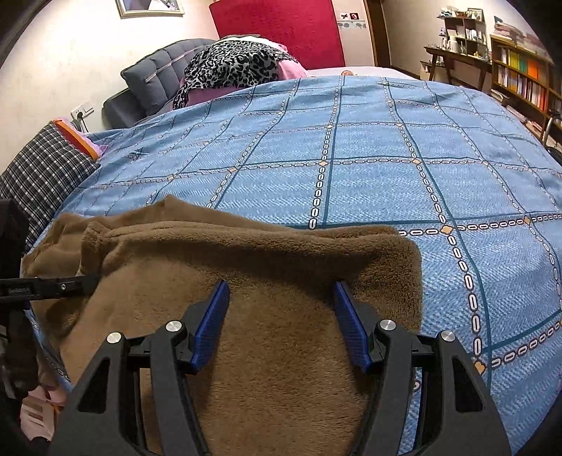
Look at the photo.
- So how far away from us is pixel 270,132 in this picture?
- Approximately 377 mm.
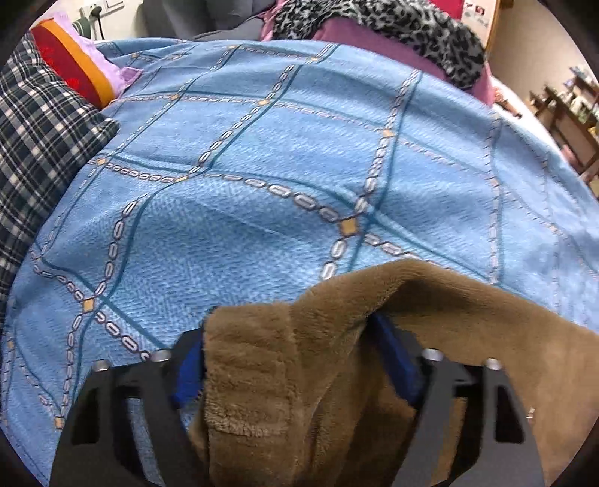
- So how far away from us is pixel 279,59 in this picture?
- Approximately 237 mm.
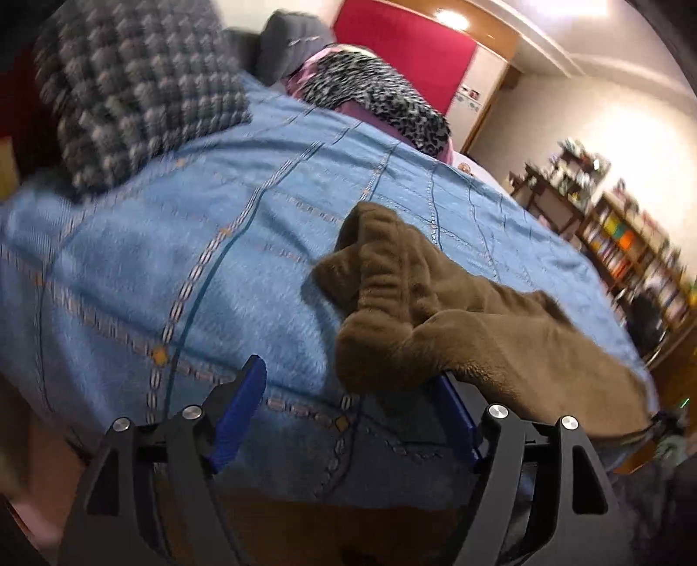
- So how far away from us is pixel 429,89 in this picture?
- Approximately 2713 mm.
